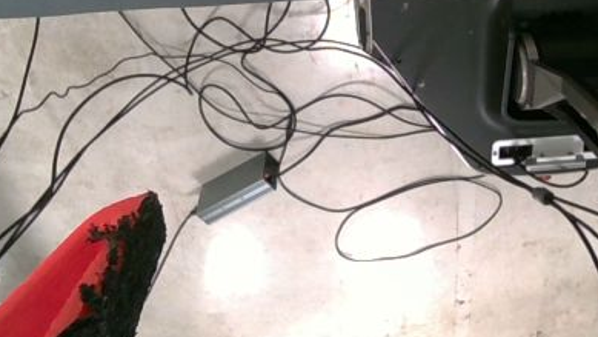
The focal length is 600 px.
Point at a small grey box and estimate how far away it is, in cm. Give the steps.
Location: (248, 180)
Opposite edges: (197, 208), (277, 165)
Size in the image = √((277 - 197)² + (208 - 165)²) = 91 px
Actual size ≈ 21.3 cm
Depth = focal length × actual size / size in the image = 600 × 21.3 / 91 = 140.4 cm
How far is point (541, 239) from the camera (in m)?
1.62
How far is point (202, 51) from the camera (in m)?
1.24
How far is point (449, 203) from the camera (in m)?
1.53
